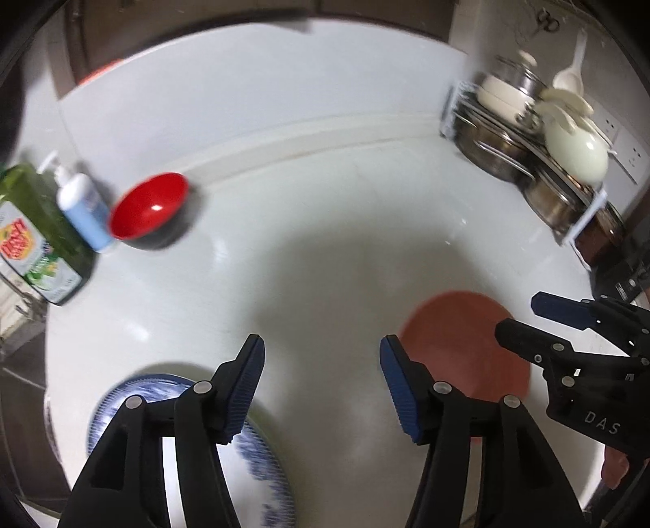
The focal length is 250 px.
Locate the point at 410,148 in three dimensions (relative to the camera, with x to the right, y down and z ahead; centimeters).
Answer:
(17.2, -24.9, 42.3)

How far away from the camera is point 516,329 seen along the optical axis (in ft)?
0.37

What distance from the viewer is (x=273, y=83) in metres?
0.27

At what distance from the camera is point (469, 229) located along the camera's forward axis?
312 mm

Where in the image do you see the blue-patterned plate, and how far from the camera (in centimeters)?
[254,468], 14.1 centimeters

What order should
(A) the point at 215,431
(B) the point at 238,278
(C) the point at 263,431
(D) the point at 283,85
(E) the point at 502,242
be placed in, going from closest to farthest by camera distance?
(A) the point at 215,431 → (C) the point at 263,431 → (B) the point at 238,278 → (D) the point at 283,85 → (E) the point at 502,242

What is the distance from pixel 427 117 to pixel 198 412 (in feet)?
1.96

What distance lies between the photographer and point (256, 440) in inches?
5.97

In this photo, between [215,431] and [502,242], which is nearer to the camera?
[215,431]

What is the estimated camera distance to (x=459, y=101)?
1.238 ft

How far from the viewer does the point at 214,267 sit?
0.26 meters

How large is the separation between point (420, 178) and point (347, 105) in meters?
0.17

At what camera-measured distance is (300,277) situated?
0.26 metres

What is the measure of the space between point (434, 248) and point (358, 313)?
136 millimetres

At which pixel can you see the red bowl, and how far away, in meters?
(148, 207), 0.269 meters

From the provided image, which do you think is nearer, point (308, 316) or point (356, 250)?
point (308, 316)

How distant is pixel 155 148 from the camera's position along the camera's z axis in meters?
0.26

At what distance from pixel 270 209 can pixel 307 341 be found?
0.18m

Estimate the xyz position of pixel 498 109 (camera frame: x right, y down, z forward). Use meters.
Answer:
(0.342, -0.323, 0.312)
